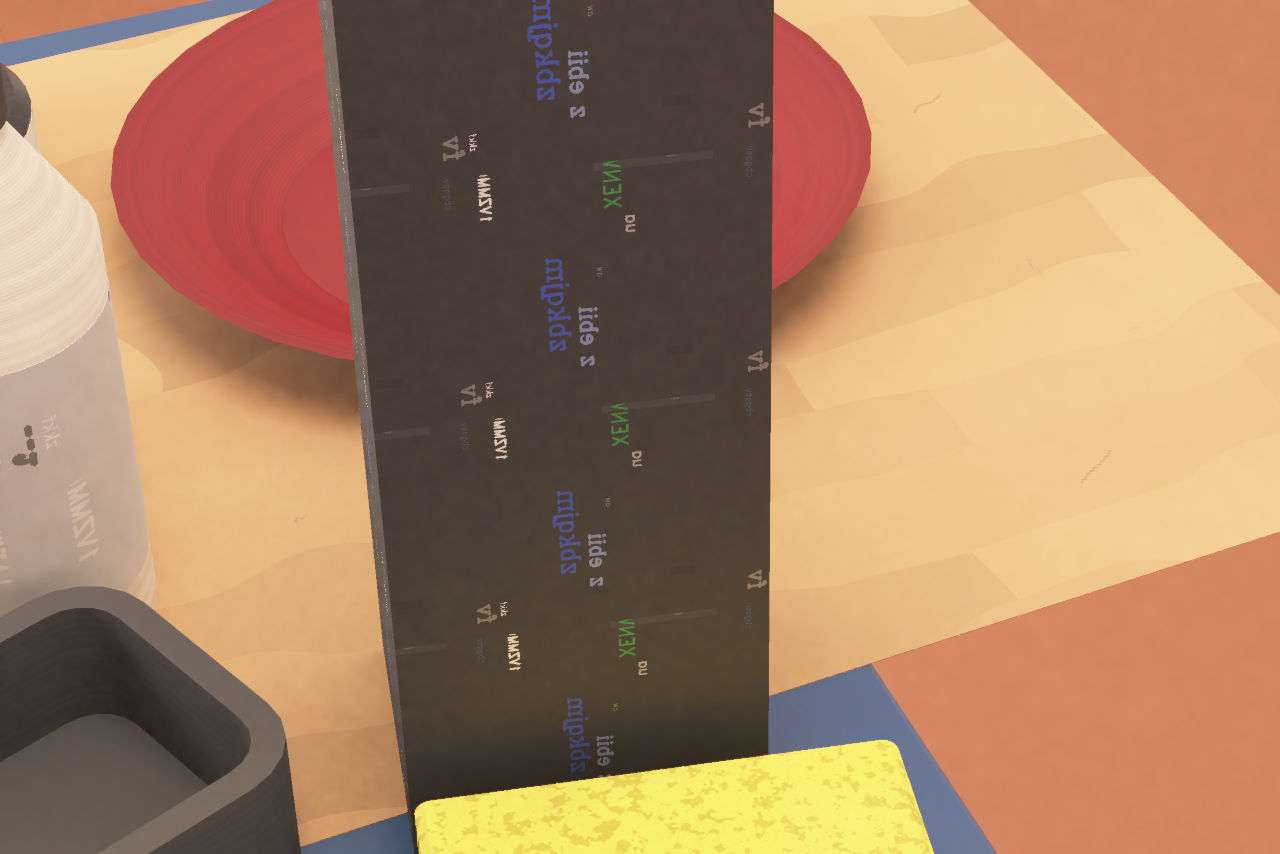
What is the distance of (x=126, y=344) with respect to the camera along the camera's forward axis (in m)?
0.767

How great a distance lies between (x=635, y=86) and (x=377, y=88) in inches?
1.75

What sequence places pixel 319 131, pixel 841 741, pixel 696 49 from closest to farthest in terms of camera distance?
pixel 696 49
pixel 841 741
pixel 319 131

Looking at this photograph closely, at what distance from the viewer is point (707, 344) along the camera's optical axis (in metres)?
0.550

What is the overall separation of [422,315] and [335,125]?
46mm

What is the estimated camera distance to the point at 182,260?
0.761 metres

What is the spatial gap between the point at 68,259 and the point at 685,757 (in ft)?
0.536

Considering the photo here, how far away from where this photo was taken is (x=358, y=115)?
19.97 inches

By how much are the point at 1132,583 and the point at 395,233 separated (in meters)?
1.520

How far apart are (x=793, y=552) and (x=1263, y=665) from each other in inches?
50.69

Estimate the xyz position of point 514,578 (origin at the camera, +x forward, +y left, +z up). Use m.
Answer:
(0.576, 0.024, -0.029)

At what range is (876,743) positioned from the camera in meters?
0.599

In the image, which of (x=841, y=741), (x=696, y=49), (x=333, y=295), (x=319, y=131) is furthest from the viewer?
(x=319, y=131)

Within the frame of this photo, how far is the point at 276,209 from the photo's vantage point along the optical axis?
2.644 ft

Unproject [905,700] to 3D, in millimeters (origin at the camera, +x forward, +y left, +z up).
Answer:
(1907, -169, -174)

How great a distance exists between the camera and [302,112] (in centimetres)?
83.7

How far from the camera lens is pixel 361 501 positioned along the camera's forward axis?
0.715m

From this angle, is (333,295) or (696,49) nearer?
(696,49)

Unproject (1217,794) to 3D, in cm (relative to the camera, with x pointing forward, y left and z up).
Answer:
(183.5, -35.5, -22.6)

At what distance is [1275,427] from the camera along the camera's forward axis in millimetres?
730

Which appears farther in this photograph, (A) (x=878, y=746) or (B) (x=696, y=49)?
(A) (x=878, y=746)

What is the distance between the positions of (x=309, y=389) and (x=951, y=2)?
0.839 ft
